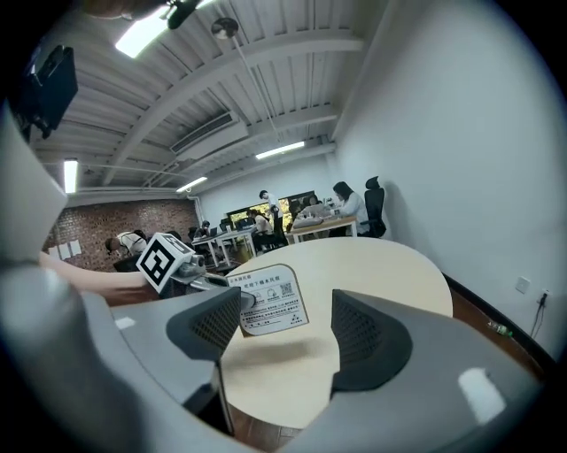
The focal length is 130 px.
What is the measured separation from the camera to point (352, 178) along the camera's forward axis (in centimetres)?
276.8

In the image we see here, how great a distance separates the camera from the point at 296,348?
23.7 centimetres

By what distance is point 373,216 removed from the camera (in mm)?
1709

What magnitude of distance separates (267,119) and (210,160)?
2073mm

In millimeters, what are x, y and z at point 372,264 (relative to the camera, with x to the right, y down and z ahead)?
(356, 162, 485)

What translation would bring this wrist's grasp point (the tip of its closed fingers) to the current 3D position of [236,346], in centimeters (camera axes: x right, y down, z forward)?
(-11.6, 25.3, 15.1)

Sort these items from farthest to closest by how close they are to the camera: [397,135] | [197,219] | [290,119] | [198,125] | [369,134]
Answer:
[197,219]
[290,119]
[198,125]
[369,134]
[397,135]

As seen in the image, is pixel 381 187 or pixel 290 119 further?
pixel 290 119

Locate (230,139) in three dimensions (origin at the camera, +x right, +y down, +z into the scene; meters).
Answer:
(-1.051, -1.639, 2.207)

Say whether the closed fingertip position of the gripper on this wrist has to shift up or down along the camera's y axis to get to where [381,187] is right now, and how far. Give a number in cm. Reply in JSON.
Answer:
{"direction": "up", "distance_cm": 63.1}

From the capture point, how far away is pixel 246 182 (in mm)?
4299

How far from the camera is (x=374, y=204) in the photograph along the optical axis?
5.561ft

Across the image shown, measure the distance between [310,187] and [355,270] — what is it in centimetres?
394.9

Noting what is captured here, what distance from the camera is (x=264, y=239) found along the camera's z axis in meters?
2.797

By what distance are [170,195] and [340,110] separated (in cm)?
523.0

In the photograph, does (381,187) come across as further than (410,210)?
Yes

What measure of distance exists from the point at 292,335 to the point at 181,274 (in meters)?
0.286

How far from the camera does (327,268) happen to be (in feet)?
1.840

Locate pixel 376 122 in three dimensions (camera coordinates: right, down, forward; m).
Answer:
(1.210, -1.363, 1.317)

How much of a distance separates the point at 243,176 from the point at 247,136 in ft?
6.408

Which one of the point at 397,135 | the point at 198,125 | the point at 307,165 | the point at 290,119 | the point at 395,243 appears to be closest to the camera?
the point at 395,243

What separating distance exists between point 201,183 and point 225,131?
2.763m

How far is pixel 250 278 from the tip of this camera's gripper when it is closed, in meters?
0.106

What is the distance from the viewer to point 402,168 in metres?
1.191

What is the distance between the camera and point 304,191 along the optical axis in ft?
13.814

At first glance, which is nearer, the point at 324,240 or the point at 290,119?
the point at 324,240

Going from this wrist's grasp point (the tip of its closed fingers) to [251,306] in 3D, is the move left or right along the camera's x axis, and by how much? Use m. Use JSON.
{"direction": "left", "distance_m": 0.045}
